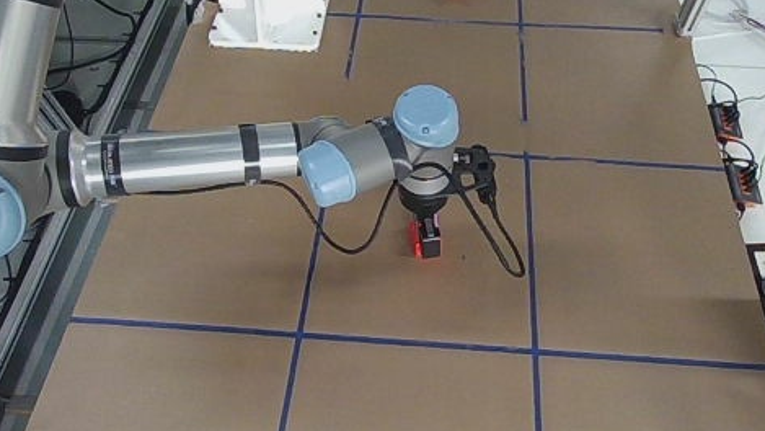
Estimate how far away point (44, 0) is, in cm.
56.2
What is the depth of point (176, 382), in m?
0.980
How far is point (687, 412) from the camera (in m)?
0.954
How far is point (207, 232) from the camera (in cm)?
114.1
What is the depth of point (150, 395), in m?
0.967
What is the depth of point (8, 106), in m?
0.564
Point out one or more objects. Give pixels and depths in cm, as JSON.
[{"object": "orange connector modules", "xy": [741, 173], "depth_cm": 129.3}, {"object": "reacher grabber stick", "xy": [744, 13], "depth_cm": 164.8}]
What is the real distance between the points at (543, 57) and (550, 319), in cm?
63.5
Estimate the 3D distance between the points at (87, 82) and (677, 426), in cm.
230.0
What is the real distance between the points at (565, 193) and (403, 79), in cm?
44.2
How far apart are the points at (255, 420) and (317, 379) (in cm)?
11.1
